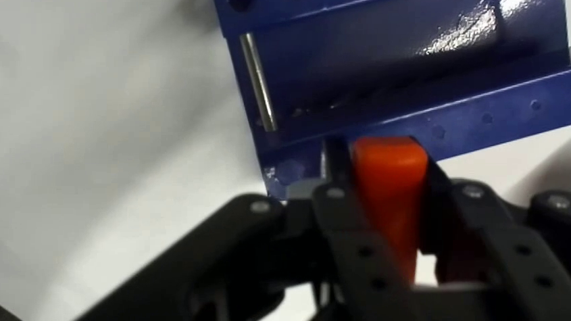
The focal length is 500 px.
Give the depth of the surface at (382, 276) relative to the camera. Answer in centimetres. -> 8.8 cm.
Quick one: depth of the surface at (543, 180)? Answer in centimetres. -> 31.0 cm.
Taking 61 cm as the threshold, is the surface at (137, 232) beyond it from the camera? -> No.
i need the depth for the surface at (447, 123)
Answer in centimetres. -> 20.5 cm.
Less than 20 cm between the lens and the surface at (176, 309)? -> Yes.
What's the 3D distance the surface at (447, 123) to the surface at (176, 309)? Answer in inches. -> 6.0 in.
